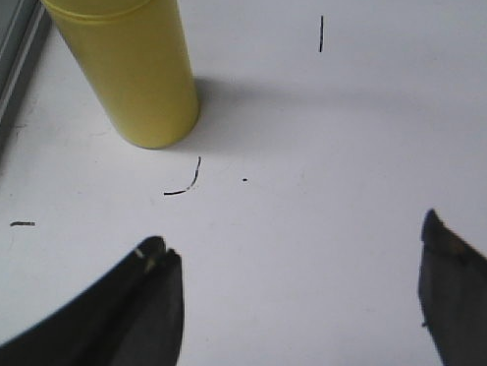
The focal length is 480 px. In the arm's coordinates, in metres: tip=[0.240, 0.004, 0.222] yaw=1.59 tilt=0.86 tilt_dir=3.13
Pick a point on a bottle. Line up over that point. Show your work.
Bottle: at (126, 48)
Spot straight below the gripper: (287, 351)
Error right in the picture ~ -0.084 m
Error up in the picture ~ 0.130 m
Picture right, in the arm's axes = (cos(yaw), sin(yaw)) = (cos(1.59), sin(1.59)) = (-0.019, 1.000)
Picture up, in the arm's axes = (-sin(yaw), cos(yaw)) = (-1.000, -0.019)
Move = error right * picture right + error up * picture up = -0.084 * (-0.019, 1.000) + 0.130 * (-1.000, -0.019) = (-0.128, -0.086) m
New position = tip + move = (0.240, 0.004) + (-0.128, -0.086) = (0.112, -0.082) m
Length of the move = sqrt((-0.128)**2 + (-0.086)**2) = 0.154 m
Lined up to begin with (within 0.02 m)? 0.154 >= 0.02, so no
